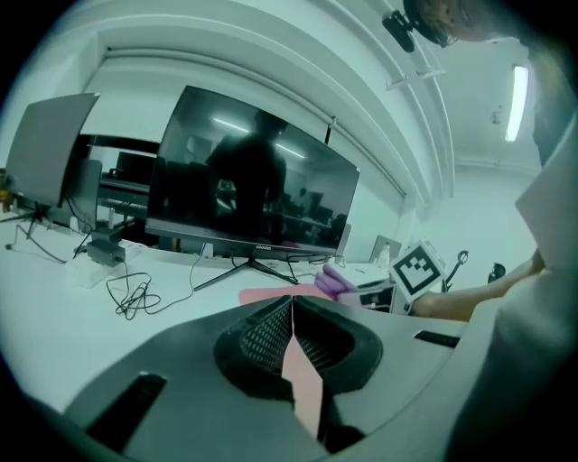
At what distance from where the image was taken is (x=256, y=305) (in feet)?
0.28

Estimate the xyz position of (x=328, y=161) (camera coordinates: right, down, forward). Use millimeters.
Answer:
(121, -221, 400)

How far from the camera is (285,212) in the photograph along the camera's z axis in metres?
0.38

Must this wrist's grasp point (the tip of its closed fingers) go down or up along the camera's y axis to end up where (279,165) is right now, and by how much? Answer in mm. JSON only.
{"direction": "up", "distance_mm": 222}

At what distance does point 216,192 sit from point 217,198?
1.3 cm

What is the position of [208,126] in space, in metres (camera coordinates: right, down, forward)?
(-0.183, -0.230, 0.233)

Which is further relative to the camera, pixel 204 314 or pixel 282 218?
pixel 282 218

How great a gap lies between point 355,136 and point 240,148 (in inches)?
45.49

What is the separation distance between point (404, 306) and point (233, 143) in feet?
1.45

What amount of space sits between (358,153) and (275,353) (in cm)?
142.0

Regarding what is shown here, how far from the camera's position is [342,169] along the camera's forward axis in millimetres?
436

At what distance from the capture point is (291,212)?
1.277 ft

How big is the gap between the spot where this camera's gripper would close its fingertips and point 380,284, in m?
0.18

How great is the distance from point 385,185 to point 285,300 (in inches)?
72.70

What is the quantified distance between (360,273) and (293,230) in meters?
0.55

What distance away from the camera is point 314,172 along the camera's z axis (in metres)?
0.39

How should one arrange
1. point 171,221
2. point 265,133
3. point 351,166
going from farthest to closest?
point 351,166
point 265,133
point 171,221

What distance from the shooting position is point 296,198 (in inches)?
15.17

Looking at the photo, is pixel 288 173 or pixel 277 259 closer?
pixel 288 173

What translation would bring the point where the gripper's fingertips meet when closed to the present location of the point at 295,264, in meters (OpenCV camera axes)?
(0.017, 0.107, 0.500)

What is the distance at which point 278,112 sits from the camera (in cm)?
68.0

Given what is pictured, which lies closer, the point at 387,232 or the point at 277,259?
the point at 277,259

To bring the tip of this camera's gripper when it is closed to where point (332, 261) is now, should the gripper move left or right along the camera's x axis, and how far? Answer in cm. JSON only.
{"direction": "right", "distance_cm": 23.3}

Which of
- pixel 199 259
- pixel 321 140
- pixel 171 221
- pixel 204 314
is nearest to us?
pixel 204 314

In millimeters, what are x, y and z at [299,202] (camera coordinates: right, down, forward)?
(26, -80, 393)

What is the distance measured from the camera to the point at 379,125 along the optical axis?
0.91 m

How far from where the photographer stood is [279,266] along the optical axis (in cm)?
53.6
